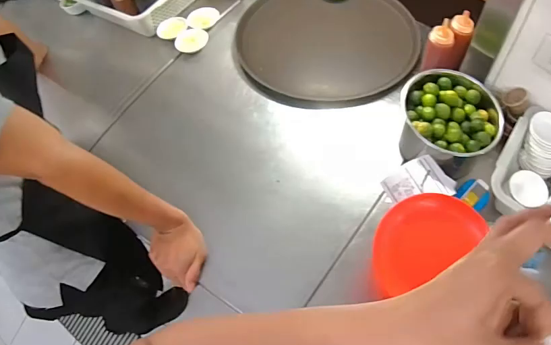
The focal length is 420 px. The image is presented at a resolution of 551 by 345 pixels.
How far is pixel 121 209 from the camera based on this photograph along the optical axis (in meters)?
0.584

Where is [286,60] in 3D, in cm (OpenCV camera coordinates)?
(1.9, -23.8, 85.9)

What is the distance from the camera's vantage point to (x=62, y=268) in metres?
0.680

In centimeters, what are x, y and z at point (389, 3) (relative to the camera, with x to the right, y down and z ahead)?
(25.6, -41.2, 90.9)

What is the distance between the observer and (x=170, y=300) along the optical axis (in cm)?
137.8

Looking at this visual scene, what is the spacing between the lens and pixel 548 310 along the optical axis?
22.3 centimetres

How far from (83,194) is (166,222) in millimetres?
154

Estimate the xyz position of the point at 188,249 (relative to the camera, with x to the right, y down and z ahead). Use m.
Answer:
(-0.144, 0.123, 0.665)

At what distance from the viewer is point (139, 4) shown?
89.0 cm

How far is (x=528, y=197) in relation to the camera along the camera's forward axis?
60.4 centimetres

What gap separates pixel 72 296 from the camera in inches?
28.52

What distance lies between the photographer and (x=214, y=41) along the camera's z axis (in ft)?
2.981

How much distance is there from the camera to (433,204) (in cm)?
46.8
